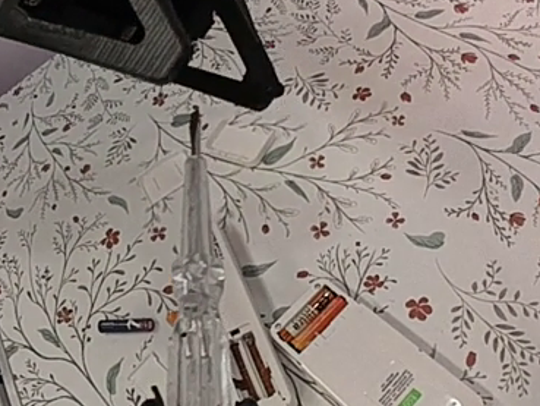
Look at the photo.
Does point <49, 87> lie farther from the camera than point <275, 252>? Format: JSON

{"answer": true}

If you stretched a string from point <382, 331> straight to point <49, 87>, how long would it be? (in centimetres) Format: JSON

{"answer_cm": 50.4}

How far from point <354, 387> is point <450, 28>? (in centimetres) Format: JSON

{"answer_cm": 33.6}

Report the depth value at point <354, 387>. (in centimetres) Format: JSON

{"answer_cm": 27.6}

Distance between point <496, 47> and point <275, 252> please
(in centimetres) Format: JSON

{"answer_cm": 27.1}

